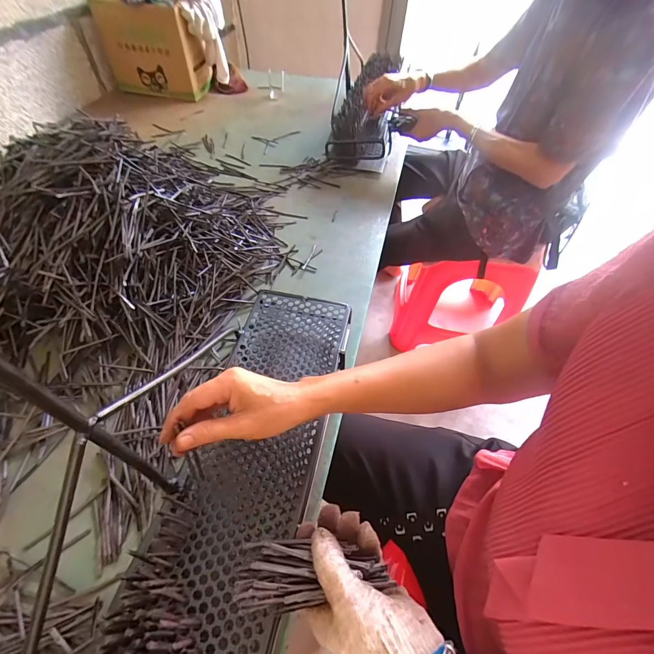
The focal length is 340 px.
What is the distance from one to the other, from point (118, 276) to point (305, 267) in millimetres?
324

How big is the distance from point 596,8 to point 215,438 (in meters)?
0.98

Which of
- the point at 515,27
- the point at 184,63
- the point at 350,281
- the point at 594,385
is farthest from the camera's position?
the point at 184,63

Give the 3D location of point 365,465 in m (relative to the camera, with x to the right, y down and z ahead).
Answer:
(0.056, 0.205, 0.501)

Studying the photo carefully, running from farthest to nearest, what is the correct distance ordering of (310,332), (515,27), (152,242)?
(515,27) → (152,242) → (310,332)

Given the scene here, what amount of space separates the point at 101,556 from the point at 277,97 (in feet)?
4.46

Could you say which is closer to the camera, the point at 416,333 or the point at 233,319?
the point at 233,319

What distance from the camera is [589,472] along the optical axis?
0.744 ft

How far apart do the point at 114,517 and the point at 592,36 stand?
999 millimetres

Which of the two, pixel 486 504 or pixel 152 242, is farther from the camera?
pixel 152 242

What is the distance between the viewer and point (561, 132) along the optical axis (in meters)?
0.68

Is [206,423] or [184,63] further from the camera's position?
[184,63]

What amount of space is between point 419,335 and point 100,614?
41.93 inches

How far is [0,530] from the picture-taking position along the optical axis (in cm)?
38.4

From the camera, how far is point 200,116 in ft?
3.65

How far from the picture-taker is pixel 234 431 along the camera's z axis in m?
0.30

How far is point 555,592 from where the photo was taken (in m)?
0.22

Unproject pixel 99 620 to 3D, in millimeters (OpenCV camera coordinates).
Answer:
(-235, 303, 339)

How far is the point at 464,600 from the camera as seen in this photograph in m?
0.35

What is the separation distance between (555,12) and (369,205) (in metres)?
0.48

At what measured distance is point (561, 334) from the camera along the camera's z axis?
27.9cm

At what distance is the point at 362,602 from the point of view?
25.6 cm

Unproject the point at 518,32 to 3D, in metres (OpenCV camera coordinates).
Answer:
(0.433, -0.670, 0.796)
